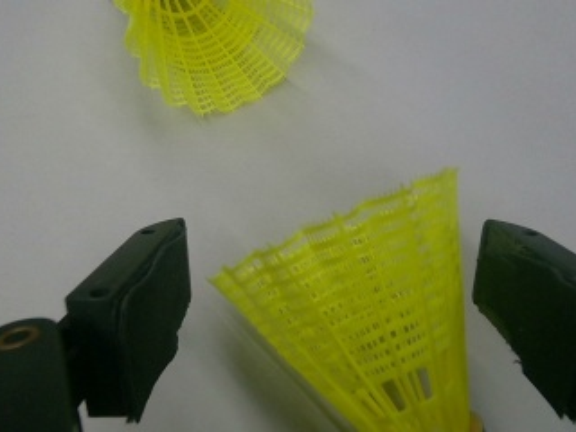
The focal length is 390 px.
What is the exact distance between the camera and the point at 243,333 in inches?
4.64

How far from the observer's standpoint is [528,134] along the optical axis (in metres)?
0.15

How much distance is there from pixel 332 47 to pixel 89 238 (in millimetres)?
121

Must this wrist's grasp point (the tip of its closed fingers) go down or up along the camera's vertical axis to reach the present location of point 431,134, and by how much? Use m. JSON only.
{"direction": "up", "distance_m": 0.038}

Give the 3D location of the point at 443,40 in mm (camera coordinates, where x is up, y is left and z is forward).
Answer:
(77, -68, 168)

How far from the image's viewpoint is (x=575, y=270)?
0.07 metres

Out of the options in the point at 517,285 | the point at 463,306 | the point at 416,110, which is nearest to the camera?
the point at 517,285

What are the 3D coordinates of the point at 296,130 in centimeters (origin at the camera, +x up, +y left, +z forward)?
(3.2, -0.3, 14.8)

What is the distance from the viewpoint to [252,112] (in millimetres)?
152

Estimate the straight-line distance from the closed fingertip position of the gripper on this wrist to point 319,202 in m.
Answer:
0.03

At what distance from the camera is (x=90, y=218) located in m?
0.13

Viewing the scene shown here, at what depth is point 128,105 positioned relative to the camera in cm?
15.3

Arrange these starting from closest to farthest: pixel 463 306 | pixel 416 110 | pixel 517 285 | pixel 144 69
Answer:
pixel 517 285, pixel 463 306, pixel 144 69, pixel 416 110

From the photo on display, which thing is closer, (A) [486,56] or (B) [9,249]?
(B) [9,249]

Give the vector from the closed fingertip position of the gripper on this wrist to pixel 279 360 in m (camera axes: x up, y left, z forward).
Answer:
(-0.036, 0.014, 0.002)

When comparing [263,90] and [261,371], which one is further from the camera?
[263,90]

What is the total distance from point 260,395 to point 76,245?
0.249 ft

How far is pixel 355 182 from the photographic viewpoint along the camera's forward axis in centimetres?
13.9

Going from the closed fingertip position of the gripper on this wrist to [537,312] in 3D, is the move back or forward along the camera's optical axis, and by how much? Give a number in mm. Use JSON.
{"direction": "back", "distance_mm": 38}

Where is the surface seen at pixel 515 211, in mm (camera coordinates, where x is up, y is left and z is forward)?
(2, -80, 135)

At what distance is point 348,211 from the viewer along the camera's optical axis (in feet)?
0.44

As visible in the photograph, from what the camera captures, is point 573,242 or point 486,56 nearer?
point 573,242

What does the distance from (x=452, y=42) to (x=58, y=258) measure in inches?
6.93

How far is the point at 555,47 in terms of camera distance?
0.548 feet

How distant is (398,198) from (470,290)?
0.142 feet

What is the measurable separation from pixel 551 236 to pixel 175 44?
154 millimetres

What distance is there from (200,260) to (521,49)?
0.528ft
